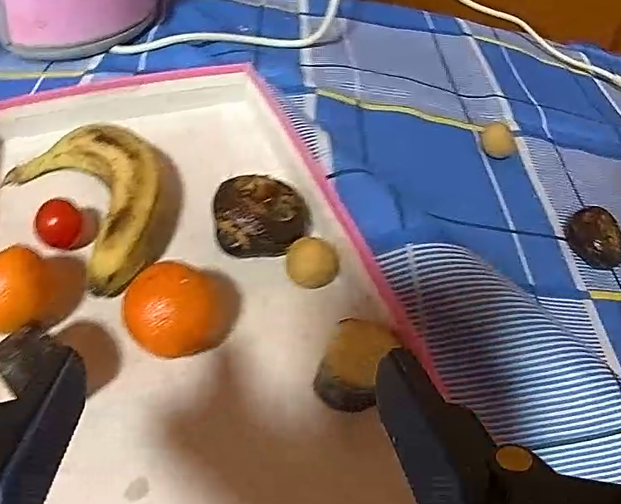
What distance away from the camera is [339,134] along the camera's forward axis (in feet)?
1.10

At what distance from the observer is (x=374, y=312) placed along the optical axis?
22.4 cm

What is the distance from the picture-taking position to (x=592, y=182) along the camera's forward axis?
36.3cm

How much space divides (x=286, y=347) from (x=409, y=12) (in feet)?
1.36

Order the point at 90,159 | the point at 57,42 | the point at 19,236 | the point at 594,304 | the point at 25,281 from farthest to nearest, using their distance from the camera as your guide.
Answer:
1. the point at 57,42
2. the point at 594,304
3. the point at 90,159
4. the point at 19,236
5. the point at 25,281

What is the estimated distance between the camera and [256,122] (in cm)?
32.0

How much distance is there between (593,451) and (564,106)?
1.129 ft

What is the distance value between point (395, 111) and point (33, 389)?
0.33m

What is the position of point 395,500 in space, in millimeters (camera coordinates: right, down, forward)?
(36, 98, 184)

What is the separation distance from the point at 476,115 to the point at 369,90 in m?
0.09

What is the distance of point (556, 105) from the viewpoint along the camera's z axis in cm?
42.6

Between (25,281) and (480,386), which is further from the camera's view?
(480,386)

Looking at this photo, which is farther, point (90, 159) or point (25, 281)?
point (90, 159)

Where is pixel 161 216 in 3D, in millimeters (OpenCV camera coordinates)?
(-78, -18, 259)

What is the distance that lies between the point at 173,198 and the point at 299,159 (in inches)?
2.81

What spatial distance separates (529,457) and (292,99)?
1.021ft

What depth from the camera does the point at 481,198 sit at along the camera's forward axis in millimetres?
324

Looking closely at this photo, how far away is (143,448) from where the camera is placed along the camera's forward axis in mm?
180

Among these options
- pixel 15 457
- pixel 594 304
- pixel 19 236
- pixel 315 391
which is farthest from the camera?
pixel 594 304

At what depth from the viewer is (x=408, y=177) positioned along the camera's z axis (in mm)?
322

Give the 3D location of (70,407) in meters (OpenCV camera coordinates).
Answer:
(-0.049, 0.033, 0.094)

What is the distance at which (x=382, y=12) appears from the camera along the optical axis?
1.584ft
